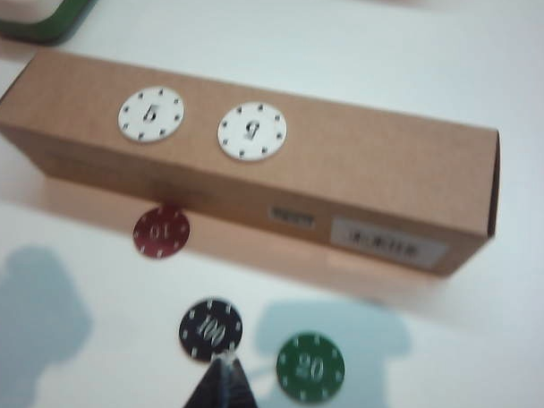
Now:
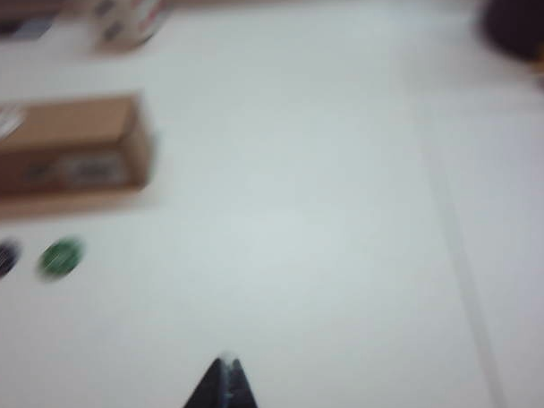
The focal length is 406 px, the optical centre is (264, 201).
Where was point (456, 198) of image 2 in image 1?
out of view
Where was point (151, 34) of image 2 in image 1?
out of view
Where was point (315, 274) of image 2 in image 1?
out of view
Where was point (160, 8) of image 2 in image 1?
out of view
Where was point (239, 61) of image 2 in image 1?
out of view
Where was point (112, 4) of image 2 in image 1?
out of view
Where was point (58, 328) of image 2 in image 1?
out of view
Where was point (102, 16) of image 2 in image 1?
out of view
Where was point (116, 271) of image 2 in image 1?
out of view
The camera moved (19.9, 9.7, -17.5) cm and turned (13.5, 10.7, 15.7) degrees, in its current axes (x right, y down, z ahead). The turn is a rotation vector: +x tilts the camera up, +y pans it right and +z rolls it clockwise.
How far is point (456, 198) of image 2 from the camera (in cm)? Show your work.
Match in image 1: out of view, so can't triangulate
Estimated depth ~ 38.1 cm
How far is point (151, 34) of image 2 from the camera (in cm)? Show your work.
Match in image 1: out of view, so can't triangulate
Estimated depth ~ 58.1 cm
